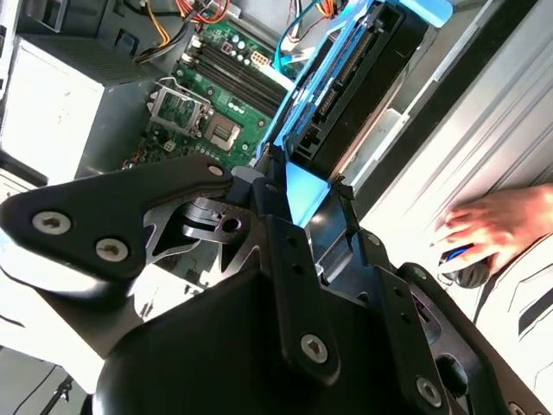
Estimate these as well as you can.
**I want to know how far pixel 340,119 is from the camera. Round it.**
roughly 15 centimetres

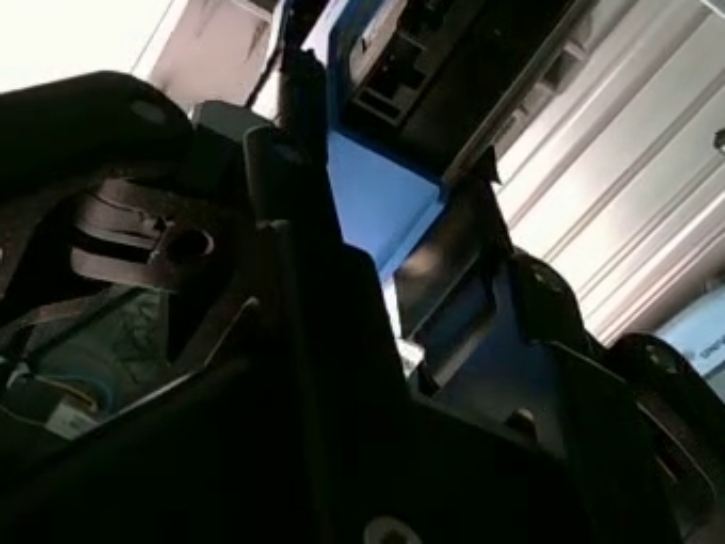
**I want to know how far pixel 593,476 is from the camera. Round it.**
roughly 9 centimetres

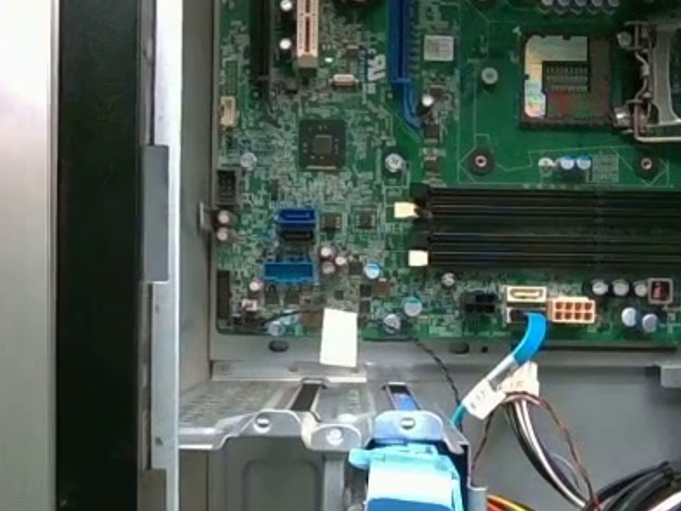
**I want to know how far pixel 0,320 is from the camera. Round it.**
roughly 33 centimetres

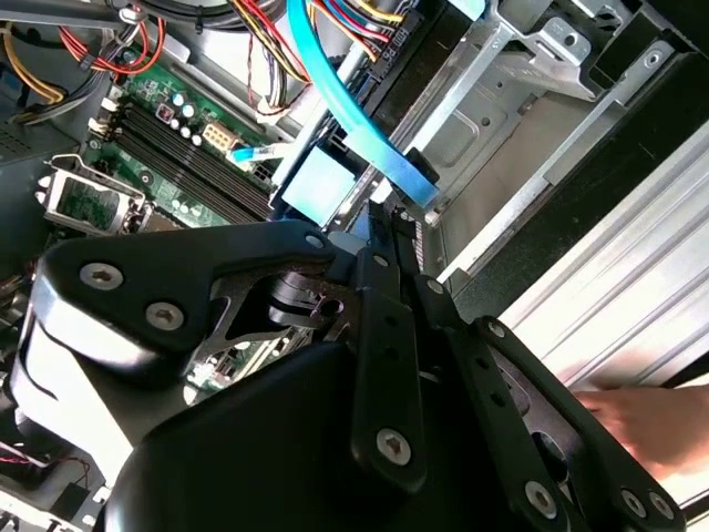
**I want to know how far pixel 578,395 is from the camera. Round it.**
roughly 38 centimetres

